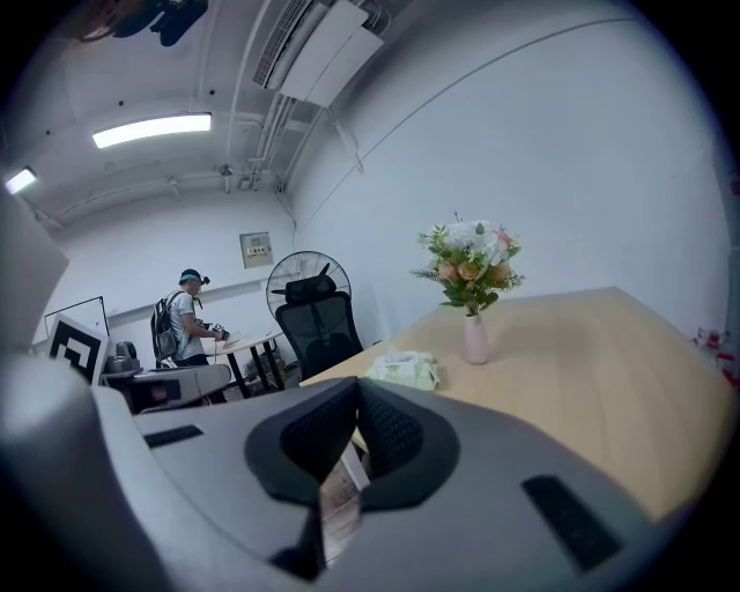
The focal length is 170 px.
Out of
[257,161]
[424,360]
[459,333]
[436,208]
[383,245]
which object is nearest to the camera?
[424,360]

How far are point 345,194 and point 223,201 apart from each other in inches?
82.13

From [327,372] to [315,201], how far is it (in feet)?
7.347

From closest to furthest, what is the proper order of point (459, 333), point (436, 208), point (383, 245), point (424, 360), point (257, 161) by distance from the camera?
point (424, 360), point (459, 333), point (436, 208), point (383, 245), point (257, 161)

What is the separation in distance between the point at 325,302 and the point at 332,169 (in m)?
1.563

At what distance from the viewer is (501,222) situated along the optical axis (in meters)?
0.750

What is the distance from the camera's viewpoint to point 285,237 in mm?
2709

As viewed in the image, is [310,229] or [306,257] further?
[310,229]

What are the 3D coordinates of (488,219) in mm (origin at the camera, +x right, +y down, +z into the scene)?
(696, -425, 796)

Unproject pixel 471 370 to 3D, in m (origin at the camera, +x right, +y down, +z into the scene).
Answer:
(0.262, 0.180, 0.363)

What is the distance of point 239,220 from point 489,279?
315.5 centimetres

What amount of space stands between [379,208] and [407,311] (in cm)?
89.5

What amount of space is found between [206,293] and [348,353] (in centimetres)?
230.5

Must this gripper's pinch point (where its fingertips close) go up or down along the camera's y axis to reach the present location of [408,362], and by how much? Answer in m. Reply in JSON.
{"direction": "down", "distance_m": 0.096}

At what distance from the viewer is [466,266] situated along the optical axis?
11.82 inches

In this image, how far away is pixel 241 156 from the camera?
1.780 m

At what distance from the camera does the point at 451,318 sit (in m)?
0.785

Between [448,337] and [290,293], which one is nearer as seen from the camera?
[448,337]

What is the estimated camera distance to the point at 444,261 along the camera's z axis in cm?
32.1

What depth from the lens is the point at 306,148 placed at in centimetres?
191.9

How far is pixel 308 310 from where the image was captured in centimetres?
114.1

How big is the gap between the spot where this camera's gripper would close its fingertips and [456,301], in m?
0.355

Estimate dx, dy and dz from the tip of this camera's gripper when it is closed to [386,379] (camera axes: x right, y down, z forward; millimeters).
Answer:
(61, 132, 255)

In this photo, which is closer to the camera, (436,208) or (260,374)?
(436,208)

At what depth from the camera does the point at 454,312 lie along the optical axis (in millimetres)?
853

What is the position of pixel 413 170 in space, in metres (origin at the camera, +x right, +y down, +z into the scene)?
(0.360, -0.887, 1.054)

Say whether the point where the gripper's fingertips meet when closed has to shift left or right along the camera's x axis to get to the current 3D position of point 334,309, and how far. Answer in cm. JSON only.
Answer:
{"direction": "left", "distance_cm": 18.8}
